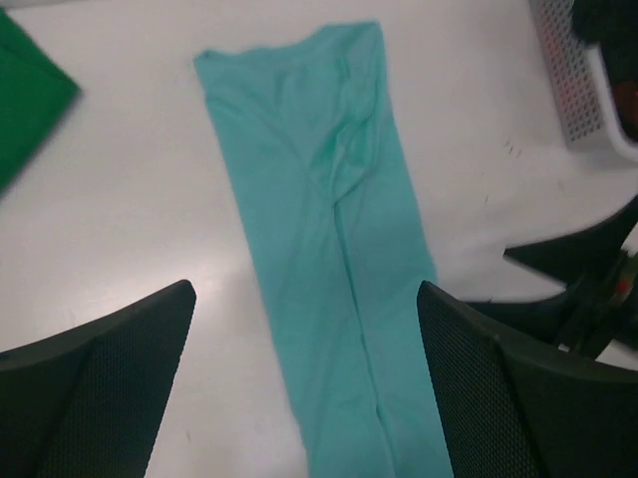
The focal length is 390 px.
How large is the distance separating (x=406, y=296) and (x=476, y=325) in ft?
1.323

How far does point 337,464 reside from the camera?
18.29 inches

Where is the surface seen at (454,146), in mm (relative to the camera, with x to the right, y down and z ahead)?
(180, -128, 521)

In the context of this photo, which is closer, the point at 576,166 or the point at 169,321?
the point at 169,321

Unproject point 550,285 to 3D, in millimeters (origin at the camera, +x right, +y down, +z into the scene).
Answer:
(315, 58, 528)

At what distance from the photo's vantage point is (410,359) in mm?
487

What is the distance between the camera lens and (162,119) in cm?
46.6

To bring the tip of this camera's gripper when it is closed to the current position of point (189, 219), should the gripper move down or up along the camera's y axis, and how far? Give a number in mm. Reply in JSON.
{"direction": "up", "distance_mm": 44}

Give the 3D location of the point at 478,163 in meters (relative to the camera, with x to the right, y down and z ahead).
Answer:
(0.214, -0.106, 0.524)

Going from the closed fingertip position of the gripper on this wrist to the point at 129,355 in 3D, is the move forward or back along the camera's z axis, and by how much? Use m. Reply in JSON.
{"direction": "back", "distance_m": 0.050}

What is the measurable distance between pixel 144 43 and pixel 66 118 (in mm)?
128

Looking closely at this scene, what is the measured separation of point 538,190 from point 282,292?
0.376m

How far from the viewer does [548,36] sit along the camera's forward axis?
53.0 cm

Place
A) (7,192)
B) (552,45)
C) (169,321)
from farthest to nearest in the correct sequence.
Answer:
1. (552,45)
2. (7,192)
3. (169,321)

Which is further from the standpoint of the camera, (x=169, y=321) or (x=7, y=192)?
(x=7, y=192)

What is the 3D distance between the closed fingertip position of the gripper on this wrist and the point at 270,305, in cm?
32.7

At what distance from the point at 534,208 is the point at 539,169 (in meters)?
0.056

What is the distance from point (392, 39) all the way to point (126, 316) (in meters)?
0.527

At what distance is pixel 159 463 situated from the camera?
43.9cm

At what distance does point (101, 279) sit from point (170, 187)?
131 mm

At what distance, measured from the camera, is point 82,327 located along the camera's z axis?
0.320 feet

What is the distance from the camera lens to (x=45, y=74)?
422mm

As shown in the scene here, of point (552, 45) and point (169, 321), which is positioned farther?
point (552, 45)

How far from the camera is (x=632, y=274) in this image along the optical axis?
9.37 inches

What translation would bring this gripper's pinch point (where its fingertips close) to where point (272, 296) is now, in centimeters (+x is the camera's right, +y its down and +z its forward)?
(-4.9, 4.7, 31.9)

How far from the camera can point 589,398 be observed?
0.177ft

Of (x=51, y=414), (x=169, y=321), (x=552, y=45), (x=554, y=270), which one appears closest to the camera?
(x=51, y=414)
